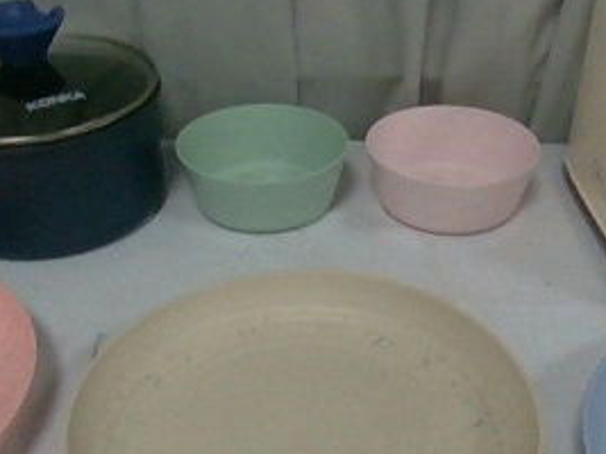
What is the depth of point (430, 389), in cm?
47.3
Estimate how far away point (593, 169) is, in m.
0.595
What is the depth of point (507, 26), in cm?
62.6
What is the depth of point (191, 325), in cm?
49.1
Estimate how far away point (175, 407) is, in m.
0.461
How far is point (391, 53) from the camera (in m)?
0.644
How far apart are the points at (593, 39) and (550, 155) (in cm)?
8.9
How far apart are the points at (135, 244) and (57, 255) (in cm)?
6.4
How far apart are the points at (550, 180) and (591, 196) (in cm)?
6.1
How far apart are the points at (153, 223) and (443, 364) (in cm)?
23.2
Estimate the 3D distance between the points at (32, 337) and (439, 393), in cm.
21.9
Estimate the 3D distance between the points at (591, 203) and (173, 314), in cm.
29.6
